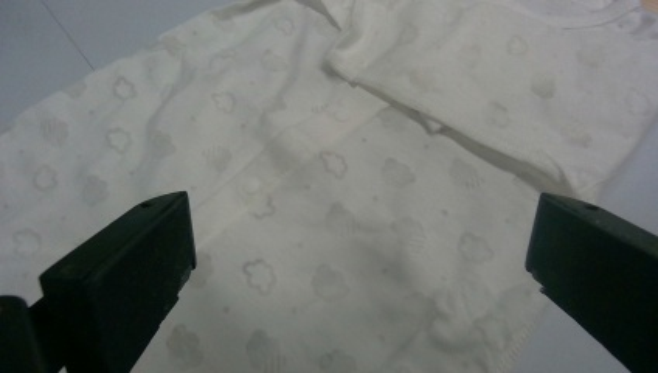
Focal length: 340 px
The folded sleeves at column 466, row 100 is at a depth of 18.9 centimetres.
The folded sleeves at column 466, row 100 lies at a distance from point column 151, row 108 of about 18.5 centimetres.
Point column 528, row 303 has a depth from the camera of 15.0 centimetres.
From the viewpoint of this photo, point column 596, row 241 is 7.1 centimetres away.
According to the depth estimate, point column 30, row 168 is 19.1 centimetres from the camera.
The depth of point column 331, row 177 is 17.7 centimetres.
